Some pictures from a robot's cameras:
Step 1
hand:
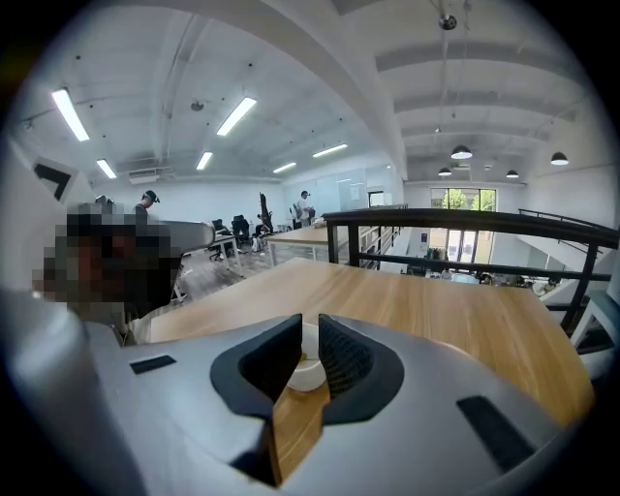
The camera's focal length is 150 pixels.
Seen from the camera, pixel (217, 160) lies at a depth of 15 ft.
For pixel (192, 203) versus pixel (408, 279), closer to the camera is pixel (408, 279).
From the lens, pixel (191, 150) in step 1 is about 12 ft away.
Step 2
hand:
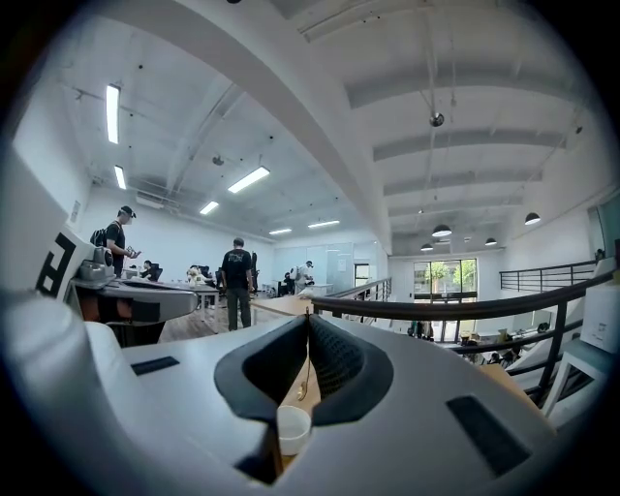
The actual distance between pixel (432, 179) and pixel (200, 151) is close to 20 ft.
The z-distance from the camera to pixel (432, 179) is 11 ft.
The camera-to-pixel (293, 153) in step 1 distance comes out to 19 ft.
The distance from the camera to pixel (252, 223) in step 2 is 21 ft.
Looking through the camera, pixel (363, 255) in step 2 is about 19 ft away.
